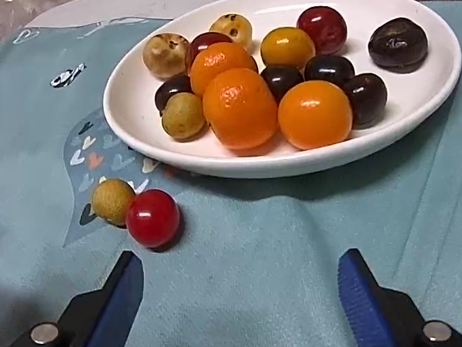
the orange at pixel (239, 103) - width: 37 millimeters.
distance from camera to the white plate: 296 millimeters.
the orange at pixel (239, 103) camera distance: 198 millimeters.
